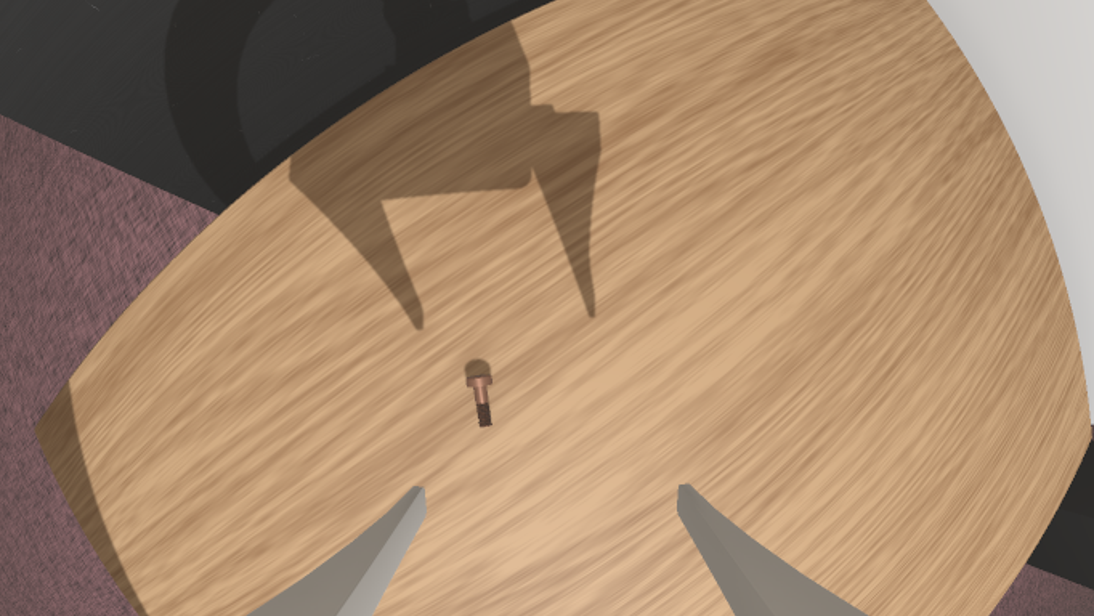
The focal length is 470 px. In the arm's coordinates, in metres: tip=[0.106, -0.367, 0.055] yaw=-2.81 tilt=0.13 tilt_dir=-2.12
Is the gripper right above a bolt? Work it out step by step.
Bolt: at (482, 397)
Spot straight below the gripper: (532, 438)
Error right in the picture ~ -0.022 m
Error up in the picture ~ 0.020 m
Picture right, in the arm's axes = (cos(yaw), sin(yaw)) = (cos(-2.81), sin(-2.81)) = (-0.946, -0.326)
Picture up, in the arm's axes = (-sin(yaw), cos(yaw)) = (0.326, -0.946)
Move = error right * picture right + error up * picture up = -0.022 * (-0.946, -0.326) + 0.020 * (0.326, -0.946) = (0.027, -0.012) m
Target = tip + move = (0.106, -0.367) + (0.027, -0.012) = (0.133, -0.379) m
Distance to move = sqrt(0.027**2 + (-0.012)**2) = 0.030 m
Lined up (within 0.02 m)? 0.030 >= 0.02, so no
